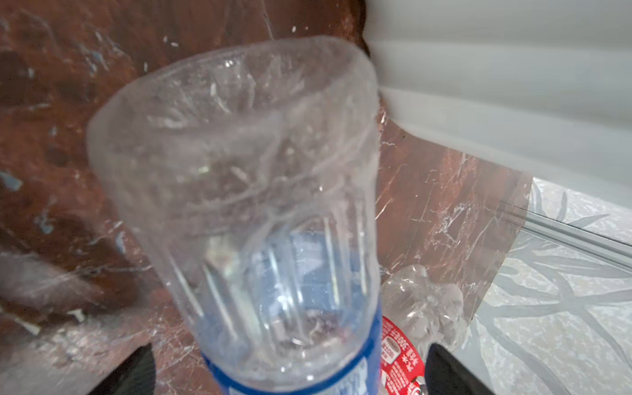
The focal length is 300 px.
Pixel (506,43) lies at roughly 0.087 m from the camera.
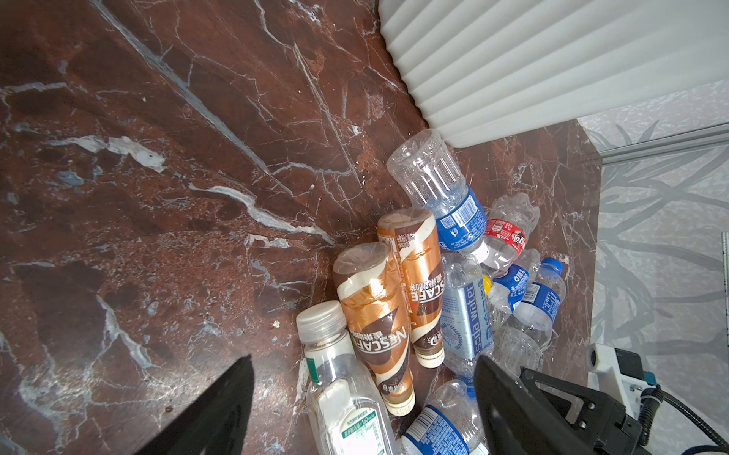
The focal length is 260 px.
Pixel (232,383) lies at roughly 0.080 m from the camera.
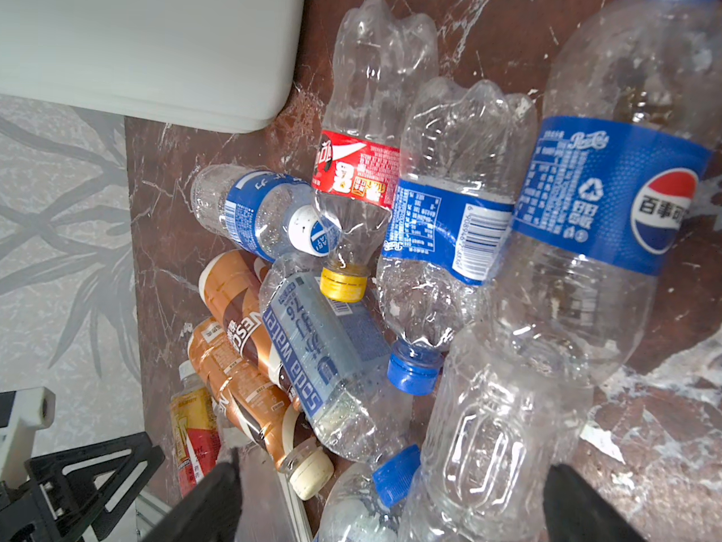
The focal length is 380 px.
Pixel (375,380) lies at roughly 0.229 m from the camera.
